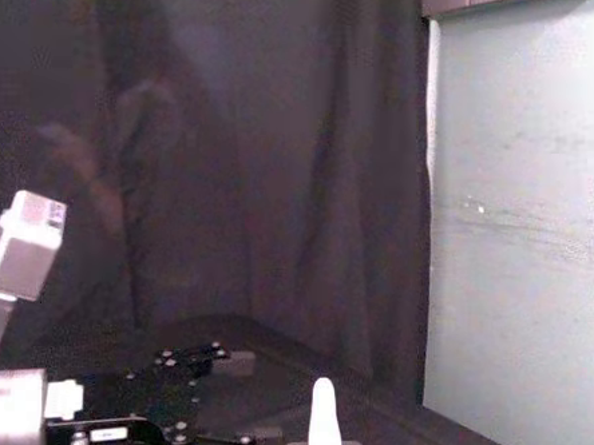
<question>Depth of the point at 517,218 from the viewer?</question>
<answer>79.5 cm.</answer>
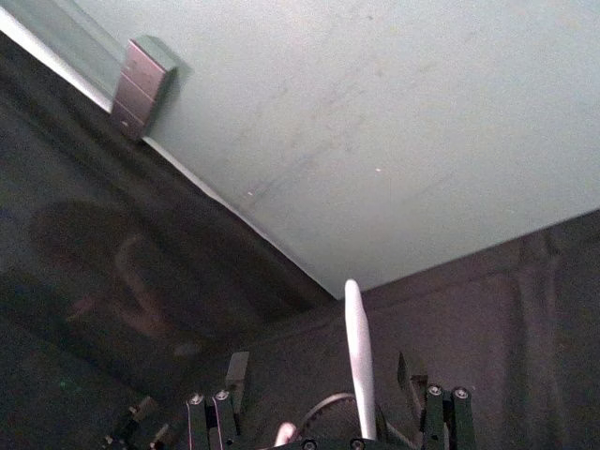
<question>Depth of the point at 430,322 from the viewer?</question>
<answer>37.4 cm.</answer>
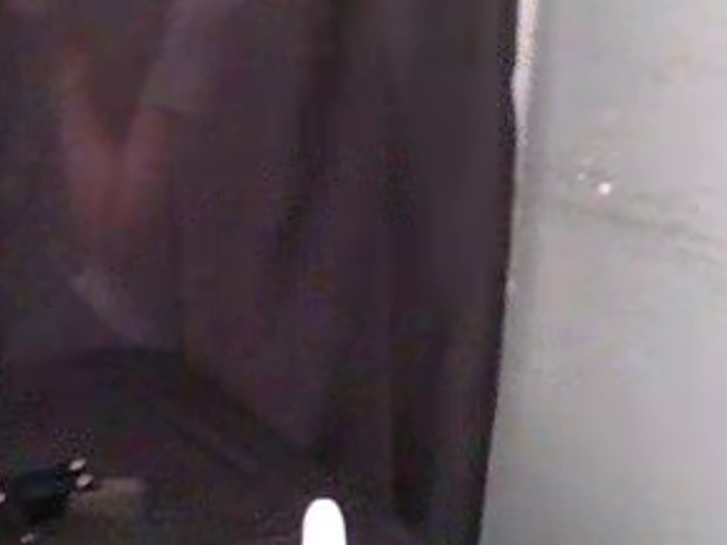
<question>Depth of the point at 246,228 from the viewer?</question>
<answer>91.3 cm.</answer>
